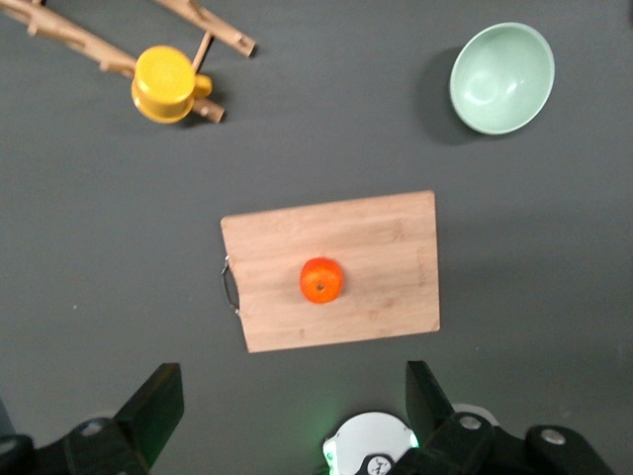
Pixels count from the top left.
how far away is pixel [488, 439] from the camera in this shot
The camera is 9.9 cm from pixel [488, 439].
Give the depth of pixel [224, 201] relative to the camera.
Roughly 60.1 cm from the viewpoint.
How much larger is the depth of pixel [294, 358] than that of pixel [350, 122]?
About 11.1 cm further away.
